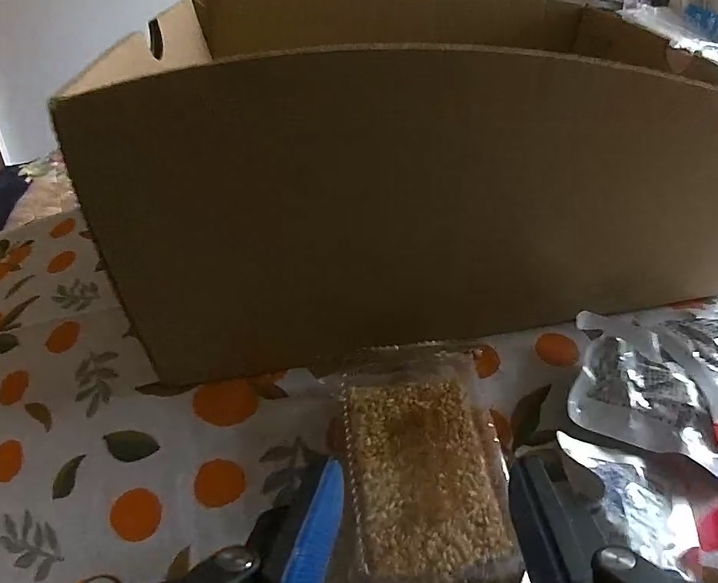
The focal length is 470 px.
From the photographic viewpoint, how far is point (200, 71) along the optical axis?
3.97 inches

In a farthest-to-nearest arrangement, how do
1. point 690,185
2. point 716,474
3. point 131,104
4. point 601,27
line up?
point 601,27 → point 690,185 → point 716,474 → point 131,104

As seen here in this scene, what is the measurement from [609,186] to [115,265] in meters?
0.167

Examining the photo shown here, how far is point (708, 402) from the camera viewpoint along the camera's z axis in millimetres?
147

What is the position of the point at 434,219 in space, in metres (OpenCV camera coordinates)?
(0.023, -0.023, 0.147)

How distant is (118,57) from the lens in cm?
14.2

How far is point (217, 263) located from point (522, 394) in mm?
124

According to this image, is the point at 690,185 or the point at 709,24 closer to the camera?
the point at 690,185

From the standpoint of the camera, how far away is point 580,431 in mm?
161

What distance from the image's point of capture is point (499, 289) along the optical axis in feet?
0.583

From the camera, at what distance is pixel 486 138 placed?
12.9cm

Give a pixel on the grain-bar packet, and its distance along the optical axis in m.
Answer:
(427, 492), 0.129 m

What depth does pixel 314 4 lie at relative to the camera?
0.286 metres

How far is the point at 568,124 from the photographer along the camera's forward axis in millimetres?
128

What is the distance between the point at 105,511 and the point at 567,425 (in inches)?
7.04

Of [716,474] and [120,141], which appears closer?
[120,141]

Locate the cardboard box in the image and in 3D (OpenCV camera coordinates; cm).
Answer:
(431,185), at (2.1, -3.2, 13.8)

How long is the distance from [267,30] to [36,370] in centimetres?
25.6

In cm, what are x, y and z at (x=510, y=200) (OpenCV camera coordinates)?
(4.8, -3.1, 14.7)
